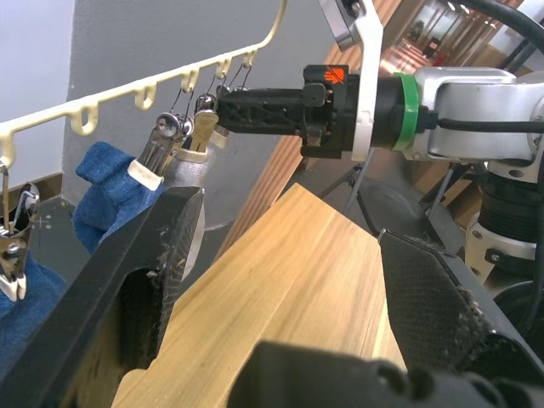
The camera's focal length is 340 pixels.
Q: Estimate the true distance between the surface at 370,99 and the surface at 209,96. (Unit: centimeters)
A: About 9.0 cm, straight-line.
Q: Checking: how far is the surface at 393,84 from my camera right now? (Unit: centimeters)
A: Its depth is about 18.6 cm.
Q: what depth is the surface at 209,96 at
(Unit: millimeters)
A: 192 mm.
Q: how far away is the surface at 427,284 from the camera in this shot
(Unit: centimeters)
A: The surface at 427,284 sits about 7.7 cm away.
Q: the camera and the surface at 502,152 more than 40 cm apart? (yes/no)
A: No
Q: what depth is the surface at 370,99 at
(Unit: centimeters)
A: It's about 18.0 cm away.
